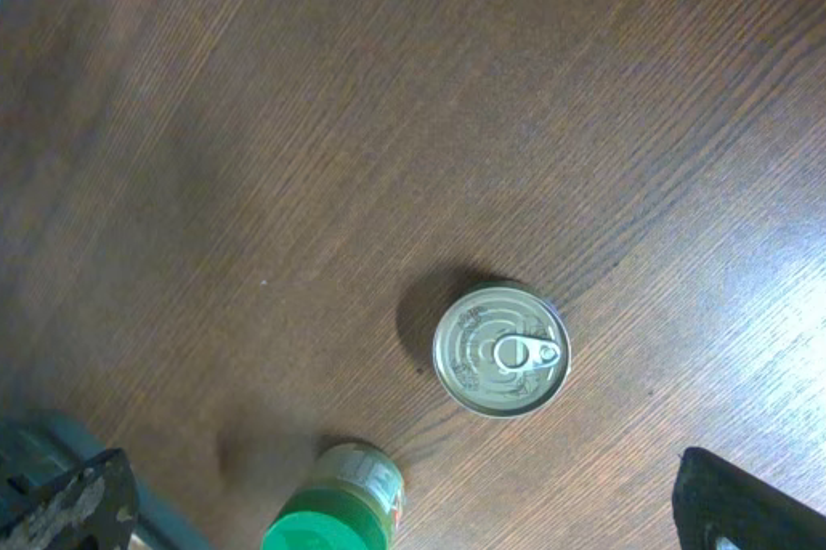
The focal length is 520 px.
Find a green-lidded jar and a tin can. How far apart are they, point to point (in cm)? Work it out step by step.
Green-lidded jar: at (329, 534), depth ≈ 27.4 cm
Tin can: at (501, 345), depth ≈ 29.1 cm
Gap in the image plane ≈ 13.6 cm
Depth gap = 29.1 − 27.4 = 1.7 cm
Straight-line distance = √(gap in the image plane² + depth gap²) = √(13.6² + 1.7²) = 13.7 cm
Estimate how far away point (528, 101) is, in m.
0.296
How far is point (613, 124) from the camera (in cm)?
28.9
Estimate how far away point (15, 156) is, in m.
0.370
